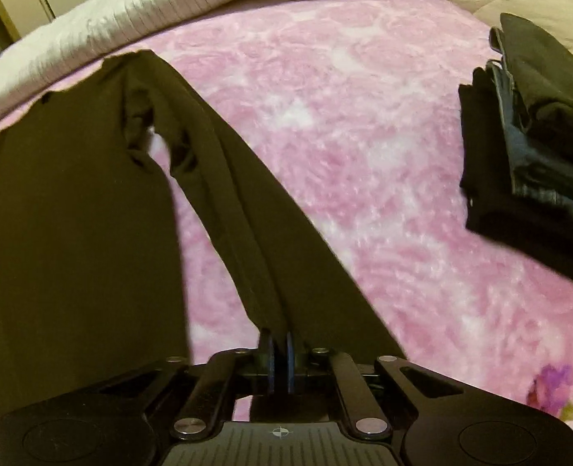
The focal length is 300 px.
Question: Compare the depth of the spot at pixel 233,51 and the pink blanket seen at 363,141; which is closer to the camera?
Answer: pink blanket seen at 363,141

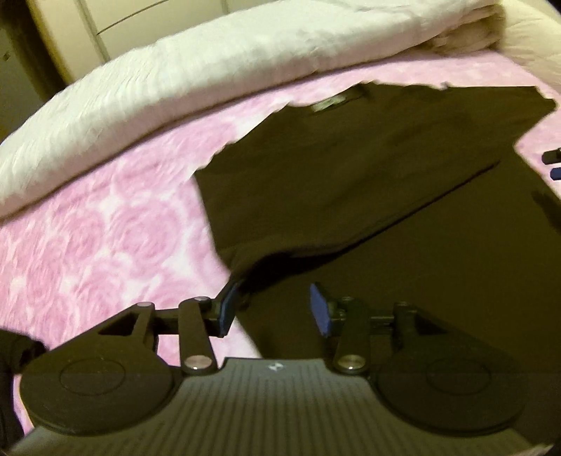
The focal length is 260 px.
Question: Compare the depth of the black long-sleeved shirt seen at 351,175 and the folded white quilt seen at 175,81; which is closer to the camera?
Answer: black long-sleeved shirt

